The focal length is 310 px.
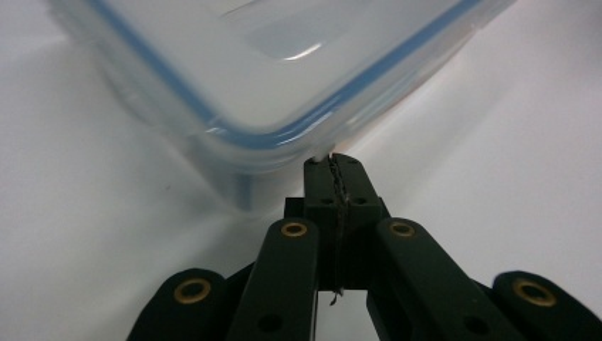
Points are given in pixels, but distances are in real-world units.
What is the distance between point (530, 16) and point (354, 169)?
25.1 cm

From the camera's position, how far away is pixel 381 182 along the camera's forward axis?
15.2 cm

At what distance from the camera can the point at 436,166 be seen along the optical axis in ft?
0.529

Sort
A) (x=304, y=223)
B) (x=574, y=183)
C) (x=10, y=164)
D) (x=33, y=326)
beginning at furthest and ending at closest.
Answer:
(x=574, y=183) → (x=10, y=164) → (x=33, y=326) → (x=304, y=223)

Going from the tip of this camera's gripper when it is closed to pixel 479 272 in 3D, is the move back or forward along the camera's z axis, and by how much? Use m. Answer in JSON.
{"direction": "forward", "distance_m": 0.024}

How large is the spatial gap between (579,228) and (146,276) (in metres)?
0.205

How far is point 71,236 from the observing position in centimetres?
12.0

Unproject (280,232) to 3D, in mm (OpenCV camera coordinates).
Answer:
(-5, 14, 72)

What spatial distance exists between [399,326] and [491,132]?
0.505 ft

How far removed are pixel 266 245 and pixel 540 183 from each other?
169 mm

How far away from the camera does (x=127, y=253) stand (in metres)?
0.120

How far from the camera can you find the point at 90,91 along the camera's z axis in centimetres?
15.2

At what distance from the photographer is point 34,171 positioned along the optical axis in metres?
0.130

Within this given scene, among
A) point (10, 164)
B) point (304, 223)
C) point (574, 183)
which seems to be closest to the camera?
point (304, 223)

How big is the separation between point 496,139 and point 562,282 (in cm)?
7.8

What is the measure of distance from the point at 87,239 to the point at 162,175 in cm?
3.8

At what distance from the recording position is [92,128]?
0.143 m

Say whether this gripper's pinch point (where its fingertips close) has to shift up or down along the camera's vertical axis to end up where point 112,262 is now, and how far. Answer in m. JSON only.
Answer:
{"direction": "down", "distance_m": 0.028}

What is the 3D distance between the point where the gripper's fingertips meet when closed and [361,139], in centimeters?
5.8

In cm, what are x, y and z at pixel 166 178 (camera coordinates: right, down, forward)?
(-6.0, 0.3, 13.7)

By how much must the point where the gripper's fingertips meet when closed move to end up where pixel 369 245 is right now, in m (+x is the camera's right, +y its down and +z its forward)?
(0.008, 0.012, -0.034)

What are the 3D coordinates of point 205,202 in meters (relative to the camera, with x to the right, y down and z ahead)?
(-0.042, 0.014, 0.134)

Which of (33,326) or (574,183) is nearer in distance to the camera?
(33,326)

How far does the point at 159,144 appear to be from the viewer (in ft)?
0.474

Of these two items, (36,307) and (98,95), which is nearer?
(36,307)

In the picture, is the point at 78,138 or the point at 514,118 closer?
the point at 78,138

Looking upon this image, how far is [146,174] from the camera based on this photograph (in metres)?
0.137
